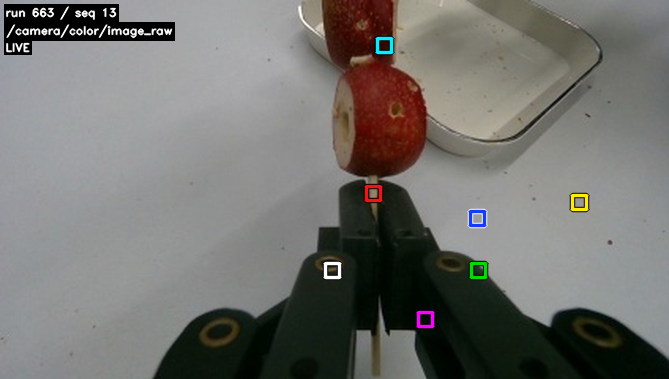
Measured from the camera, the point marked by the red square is 9.3 cm away.
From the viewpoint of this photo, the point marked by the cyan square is 9.7 cm away.
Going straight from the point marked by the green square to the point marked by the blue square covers 9.4 cm.
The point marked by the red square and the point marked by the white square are 3.0 cm apart.
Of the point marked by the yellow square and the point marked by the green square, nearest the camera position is the point marked by the green square.
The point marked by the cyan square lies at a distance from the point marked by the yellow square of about 13.4 cm.
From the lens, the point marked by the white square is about 7.0 cm away.
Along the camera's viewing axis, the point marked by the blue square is 15.5 cm out.
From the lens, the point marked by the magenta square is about 7.2 cm away.
